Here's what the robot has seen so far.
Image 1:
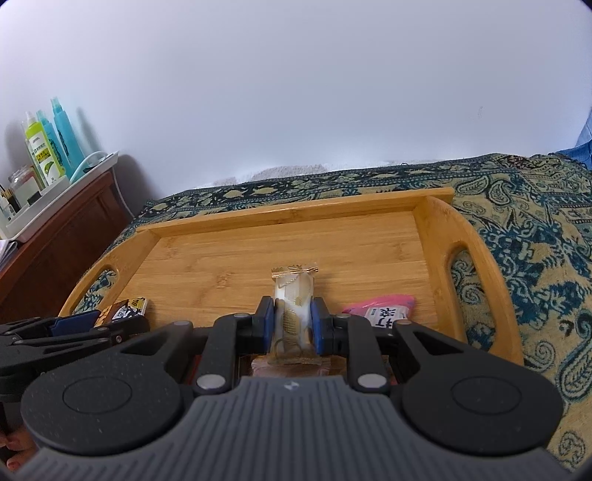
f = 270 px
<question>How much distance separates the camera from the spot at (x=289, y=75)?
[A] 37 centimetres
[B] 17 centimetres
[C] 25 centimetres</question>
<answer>[A] 37 centimetres</answer>
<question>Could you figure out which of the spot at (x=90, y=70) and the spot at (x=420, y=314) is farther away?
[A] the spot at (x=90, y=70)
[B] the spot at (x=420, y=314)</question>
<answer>[A] the spot at (x=90, y=70)</answer>
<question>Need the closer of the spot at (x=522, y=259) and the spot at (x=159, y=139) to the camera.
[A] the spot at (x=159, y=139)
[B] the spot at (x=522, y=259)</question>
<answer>[B] the spot at (x=522, y=259)</answer>
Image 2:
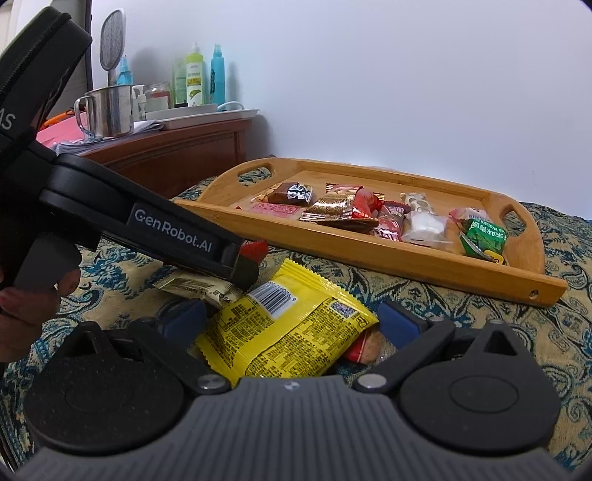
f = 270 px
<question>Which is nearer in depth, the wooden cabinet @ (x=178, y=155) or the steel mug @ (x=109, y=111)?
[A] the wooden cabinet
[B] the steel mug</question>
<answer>[B] the steel mug</answer>
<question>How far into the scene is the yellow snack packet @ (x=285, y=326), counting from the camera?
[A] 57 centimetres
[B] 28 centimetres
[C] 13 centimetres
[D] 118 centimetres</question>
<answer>[C] 13 centimetres</answer>
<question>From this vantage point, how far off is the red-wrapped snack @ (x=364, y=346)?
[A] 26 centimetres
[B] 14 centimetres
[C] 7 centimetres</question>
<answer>[B] 14 centimetres</answer>
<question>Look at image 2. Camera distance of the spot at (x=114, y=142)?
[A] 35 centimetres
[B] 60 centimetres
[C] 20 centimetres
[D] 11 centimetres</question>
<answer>[A] 35 centimetres</answer>
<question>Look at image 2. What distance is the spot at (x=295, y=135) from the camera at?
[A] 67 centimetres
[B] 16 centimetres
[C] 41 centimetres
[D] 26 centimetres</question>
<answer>[A] 67 centimetres</answer>
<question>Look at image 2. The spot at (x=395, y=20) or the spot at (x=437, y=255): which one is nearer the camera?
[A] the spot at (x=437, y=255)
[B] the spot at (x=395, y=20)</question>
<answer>[A] the spot at (x=437, y=255)</answer>
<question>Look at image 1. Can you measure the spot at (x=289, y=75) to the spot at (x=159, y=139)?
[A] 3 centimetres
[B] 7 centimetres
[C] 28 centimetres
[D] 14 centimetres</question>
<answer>[C] 28 centimetres</answer>
